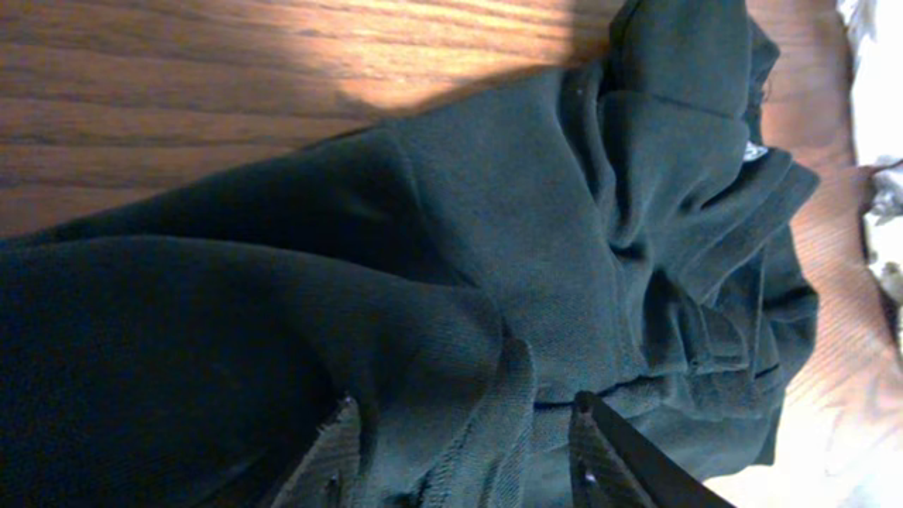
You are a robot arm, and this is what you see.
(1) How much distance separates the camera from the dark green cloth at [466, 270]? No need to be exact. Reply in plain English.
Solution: Approximately 5 inches.
